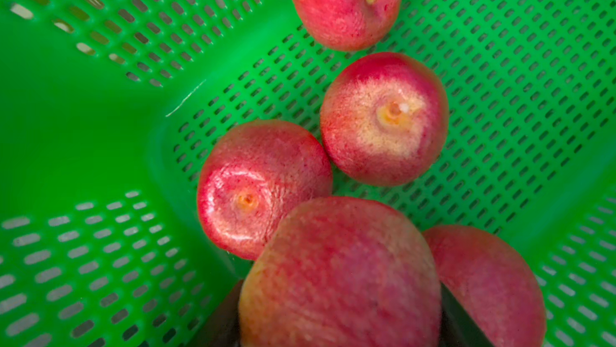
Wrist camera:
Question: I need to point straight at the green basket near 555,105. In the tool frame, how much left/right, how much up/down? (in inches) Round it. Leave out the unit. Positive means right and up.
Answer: (5, 1)

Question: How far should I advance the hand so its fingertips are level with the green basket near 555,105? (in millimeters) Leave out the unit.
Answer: 102

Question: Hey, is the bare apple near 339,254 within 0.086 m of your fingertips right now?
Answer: Yep

